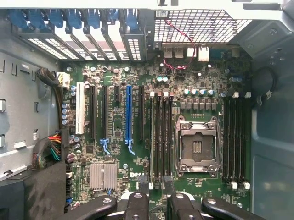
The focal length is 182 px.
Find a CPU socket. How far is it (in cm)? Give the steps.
Pixel: (197, 142)
Edge pixels: (197, 171), (198, 121)
Span in the image = sqrt((198 - 197)**2 + (171 - 121)**2) = 50 px
Actual span ~ 8.4 cm
Distance from the camera = focal length * actual span / span in the image = 182 * 8.4 / 50 = 30.6 cm
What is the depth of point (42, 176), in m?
0.225
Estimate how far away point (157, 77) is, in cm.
31.0
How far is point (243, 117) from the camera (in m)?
0.306
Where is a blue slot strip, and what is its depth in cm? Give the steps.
Pixel: (129, 115)
Edge pixels: (127, 86), (129, 152)
Span in the image = sqrt((129 - 127)**2 + (152 - 86)**2) = 66 px
Actual span ~ 11.0 cm
Distance from the camera = focal length * actual span / span in the image = 182 * 11.0 / 66 = 30.3 cm
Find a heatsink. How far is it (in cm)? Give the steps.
Pixel: (103, 176)
Edge pixels: (89, 176), (116, 176)
Span in the image = 116 - 89 = 27 px
Actual span ~ 4.5 cm
Distance from the camera = focal length * actual span / span in the image = 182 * 4.5 / 27 = 30.3 cm
